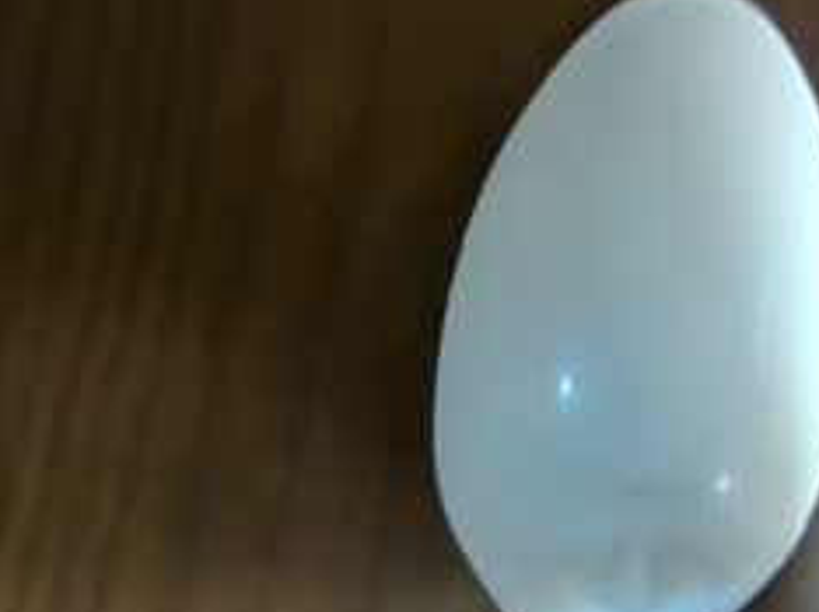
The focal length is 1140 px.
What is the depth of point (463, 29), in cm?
9.8
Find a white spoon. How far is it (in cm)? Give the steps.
Position in the image: (628, 410)
Edges: (460, 547), (796, 547)
Size in pixels = 796 - 460 = 336 px
True size ≈ 3.3 cm
Depth = focal length * true size / size in pixels = 1140 * 3.3 / 336 = 11.2 cm
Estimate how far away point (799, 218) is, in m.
0.099
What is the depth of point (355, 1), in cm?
9.9
